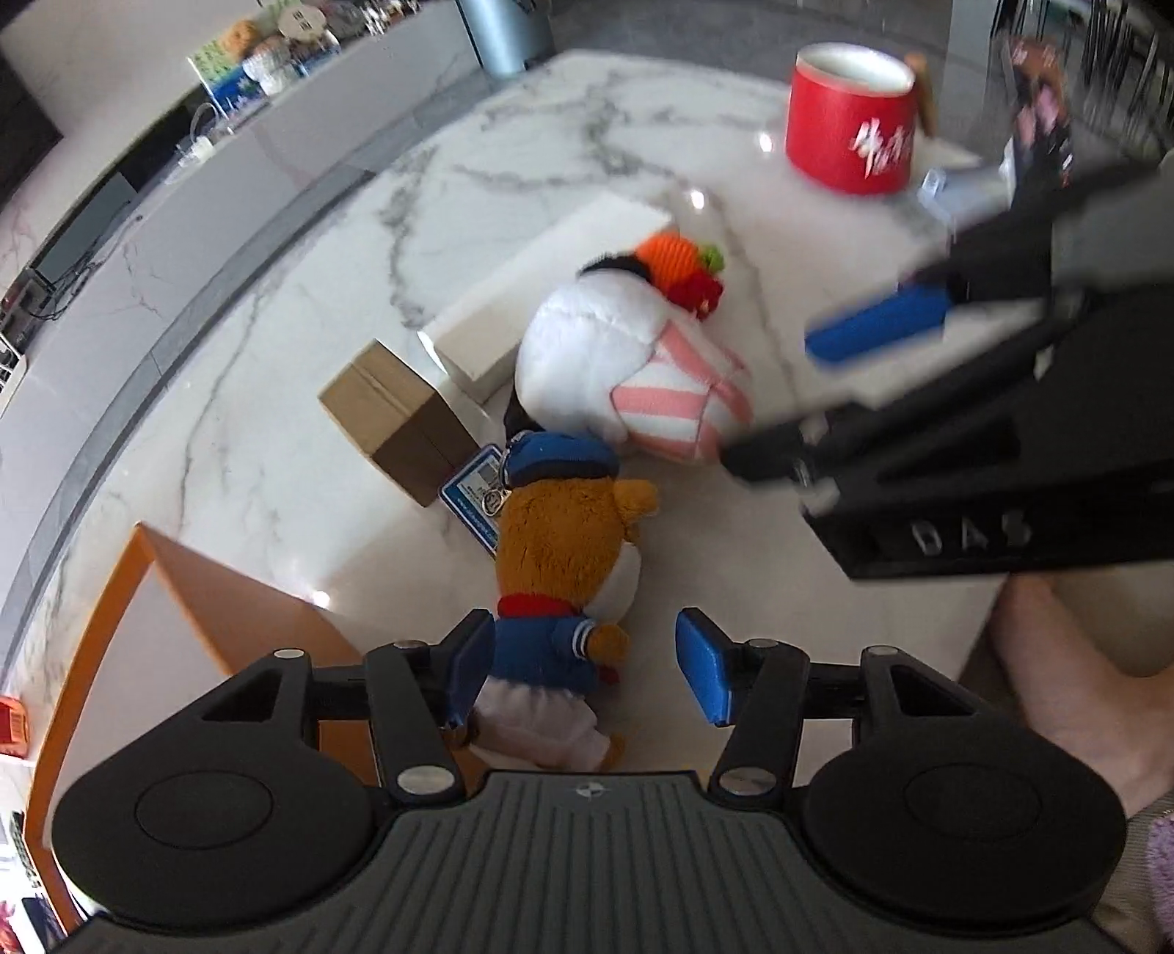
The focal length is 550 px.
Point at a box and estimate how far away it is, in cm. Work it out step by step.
Pixel: (393, 415)
Endpoints: (367, 457), (432, 388)
Size in pixels = sqrt((432 - 367)^2 + (457 - 388)^2) = 95 px
True size: about 4.1 cm
Distance = focal length * true size / size in pixels = 550 * 4.1 / 95 = 23.7 cm
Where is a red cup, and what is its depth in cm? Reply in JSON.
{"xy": [853, 97], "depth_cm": 23.7}
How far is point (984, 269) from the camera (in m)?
0.107
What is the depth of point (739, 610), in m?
0.223
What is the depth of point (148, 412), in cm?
105.1
